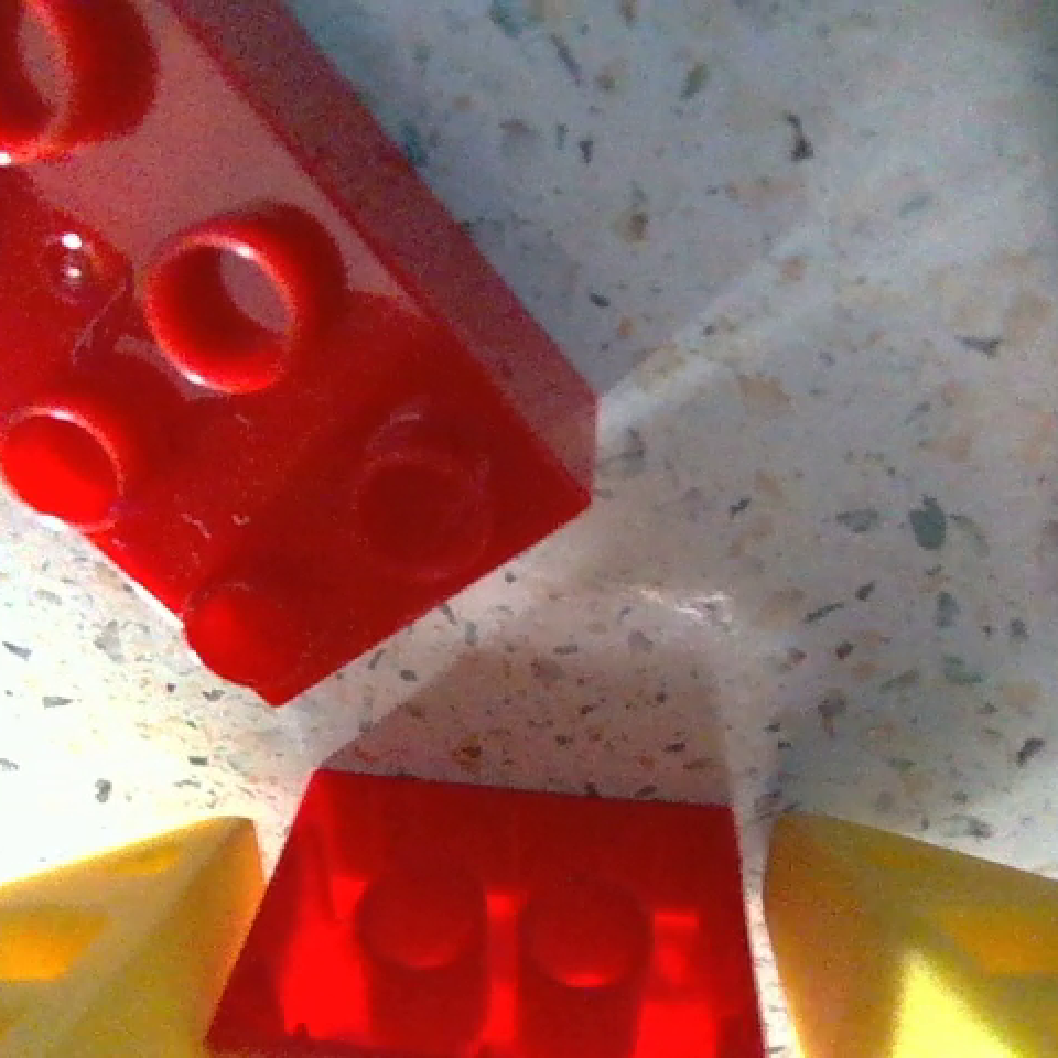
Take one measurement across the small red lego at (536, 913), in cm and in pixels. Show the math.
Actual size: about 4.6 cm
Edge pixels: (258, 913), (743, 913)
Size in the image = 743 - 258 = 485 px
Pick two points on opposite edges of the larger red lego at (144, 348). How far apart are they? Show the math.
Actual size: about 3.5 cm
Edge pixels: (17, 492), (361, 107)
Size in the image = sqrt((361 - 17)^2 + (492 - 107)^2) = 516 px
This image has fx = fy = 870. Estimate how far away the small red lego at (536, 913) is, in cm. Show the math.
Distance from the camera = focal length * actual size / size in the image = 870 * 4.6 / 485 = 8.3 cm
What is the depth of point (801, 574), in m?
0.079
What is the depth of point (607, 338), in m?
0.070
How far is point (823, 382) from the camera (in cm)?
6.9
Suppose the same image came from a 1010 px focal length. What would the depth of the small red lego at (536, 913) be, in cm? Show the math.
Distance from the camera = focal length * actual size / size in the image = 1010 * 4.6 / 485 = 9.6 cm
